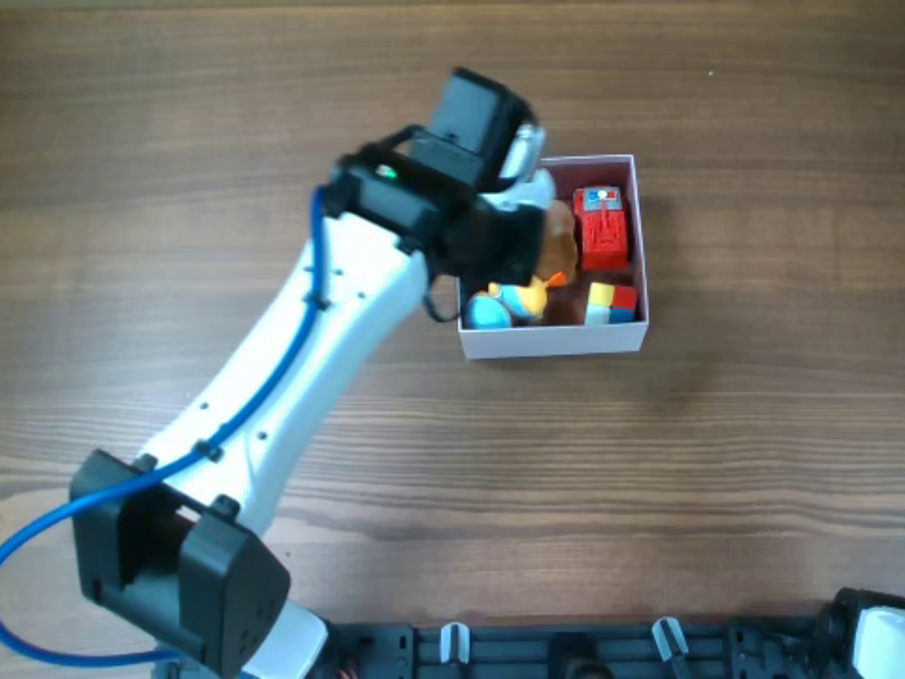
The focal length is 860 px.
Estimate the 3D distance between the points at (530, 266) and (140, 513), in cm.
32.9
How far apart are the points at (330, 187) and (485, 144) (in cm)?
11.8
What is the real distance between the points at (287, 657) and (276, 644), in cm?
4.4
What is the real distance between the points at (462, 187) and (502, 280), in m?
0.166
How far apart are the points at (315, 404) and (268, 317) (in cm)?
5.3
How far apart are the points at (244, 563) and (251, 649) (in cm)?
9.6
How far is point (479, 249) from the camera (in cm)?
62.4
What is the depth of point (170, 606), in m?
0.445
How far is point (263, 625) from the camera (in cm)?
47.6
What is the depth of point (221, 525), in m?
0.404
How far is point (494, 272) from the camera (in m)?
0.677
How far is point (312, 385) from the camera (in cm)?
45.0
